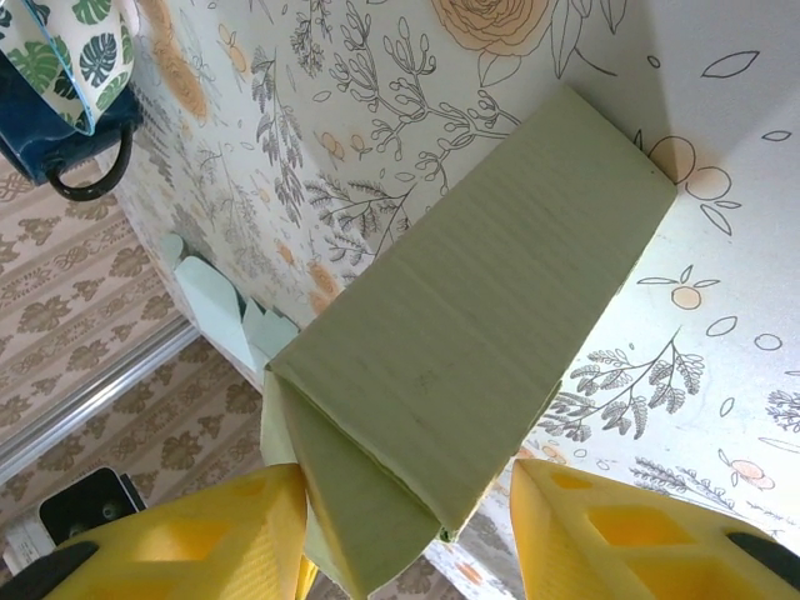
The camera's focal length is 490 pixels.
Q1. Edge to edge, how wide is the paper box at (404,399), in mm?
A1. 42 mm.

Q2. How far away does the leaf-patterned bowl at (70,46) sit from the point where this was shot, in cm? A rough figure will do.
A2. 22 cm.

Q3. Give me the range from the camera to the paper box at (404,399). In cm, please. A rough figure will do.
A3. 9 cm.

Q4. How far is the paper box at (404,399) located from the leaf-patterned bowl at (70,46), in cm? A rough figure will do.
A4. 24 cm.

